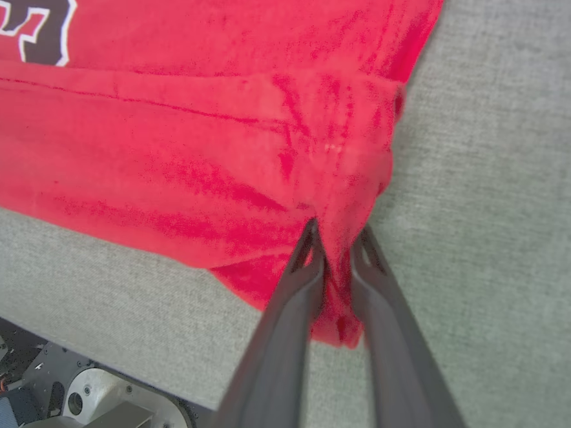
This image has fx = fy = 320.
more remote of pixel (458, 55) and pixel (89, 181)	Pixel (89, 181).
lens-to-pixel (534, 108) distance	9 centimeters.
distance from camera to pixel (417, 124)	10 centimeters.
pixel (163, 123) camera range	13 centimeters.
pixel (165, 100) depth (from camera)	13 centimeters.
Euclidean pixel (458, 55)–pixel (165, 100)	11 centimeters.
